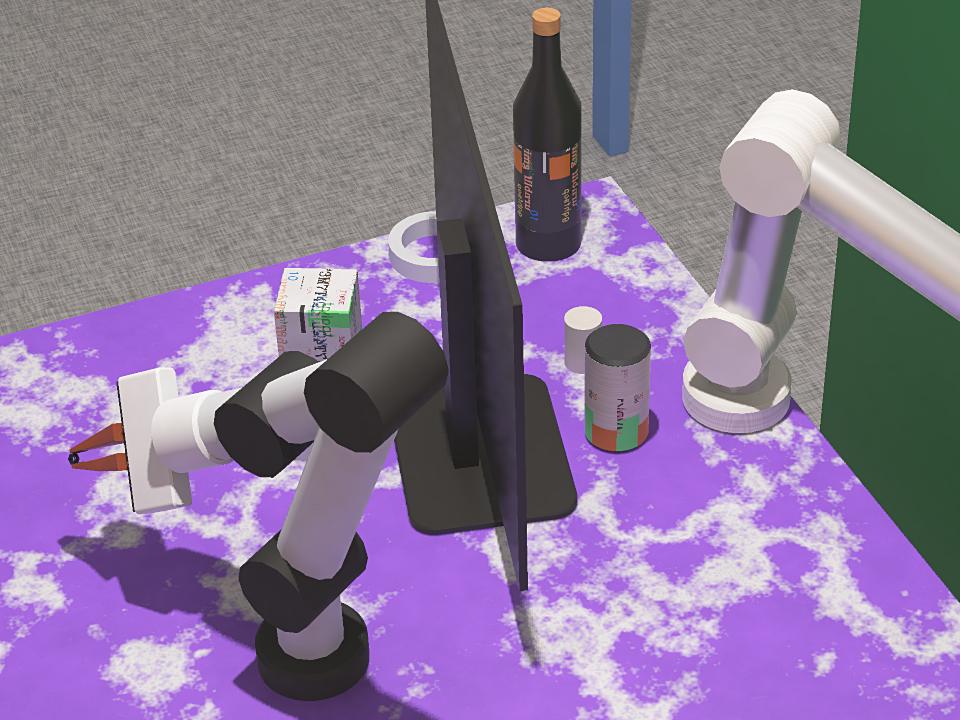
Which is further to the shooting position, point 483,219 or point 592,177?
point 592,177

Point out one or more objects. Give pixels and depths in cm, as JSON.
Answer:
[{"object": "bottle", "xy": [547, 151], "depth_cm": 236.8}, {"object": "can", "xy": [617, 387], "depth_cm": 215.0}]

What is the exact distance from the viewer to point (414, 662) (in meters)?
1.995

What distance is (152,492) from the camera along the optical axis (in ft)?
6.490

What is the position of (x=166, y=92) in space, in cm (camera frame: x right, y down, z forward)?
(-59.6, -50.8, 409.6)

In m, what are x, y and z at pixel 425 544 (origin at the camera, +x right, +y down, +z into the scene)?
(-0.053, 0.181, 2.114)

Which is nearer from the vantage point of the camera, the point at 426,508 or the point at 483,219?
the point at 483,219

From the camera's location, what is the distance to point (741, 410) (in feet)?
7.234

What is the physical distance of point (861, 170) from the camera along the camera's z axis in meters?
2.018

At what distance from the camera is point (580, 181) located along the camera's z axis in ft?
7.960

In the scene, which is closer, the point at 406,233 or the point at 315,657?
the point at 315,657

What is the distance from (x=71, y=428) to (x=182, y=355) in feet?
0.515

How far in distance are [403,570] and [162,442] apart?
28.7cm

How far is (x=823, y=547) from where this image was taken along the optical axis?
209.6 centimetres

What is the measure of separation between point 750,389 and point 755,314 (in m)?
0.102

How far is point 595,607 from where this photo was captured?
2.042 m

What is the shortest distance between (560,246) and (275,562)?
2.324 feet

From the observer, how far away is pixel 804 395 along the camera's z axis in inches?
132.45
